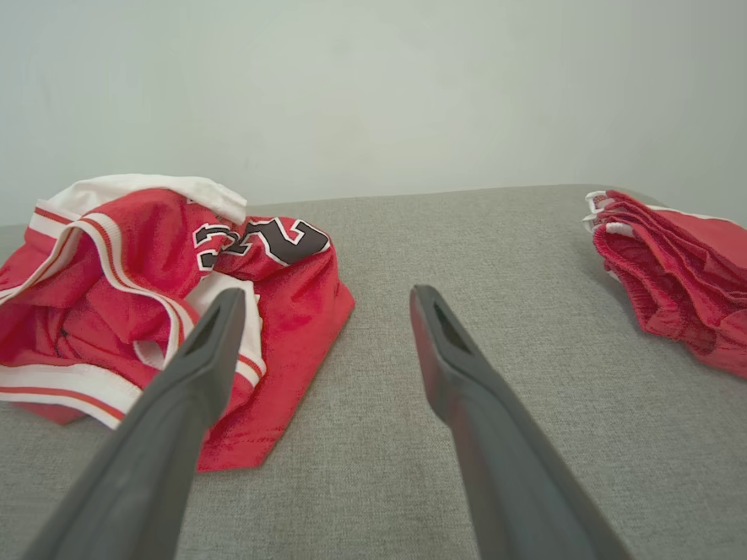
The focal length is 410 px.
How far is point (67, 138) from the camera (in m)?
0.622
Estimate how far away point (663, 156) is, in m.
0.637
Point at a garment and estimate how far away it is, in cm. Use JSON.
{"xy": [62, 333], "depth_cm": 23.3}
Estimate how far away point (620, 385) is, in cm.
22.4
